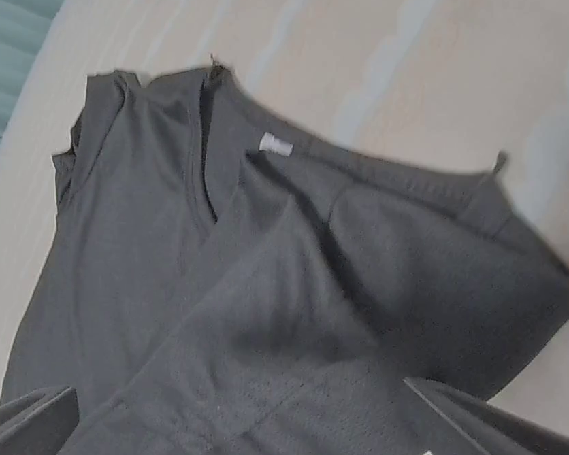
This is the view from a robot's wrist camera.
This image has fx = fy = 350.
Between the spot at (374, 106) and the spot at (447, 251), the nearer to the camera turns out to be the spot at (447, 251).
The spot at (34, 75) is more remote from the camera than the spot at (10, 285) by fourteen inches.
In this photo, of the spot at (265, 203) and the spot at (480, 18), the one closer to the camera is the spot at (480, 18).
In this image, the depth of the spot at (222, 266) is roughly seven inches.
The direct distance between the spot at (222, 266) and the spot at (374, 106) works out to four inches.
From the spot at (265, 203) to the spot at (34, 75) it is forty-two inches.
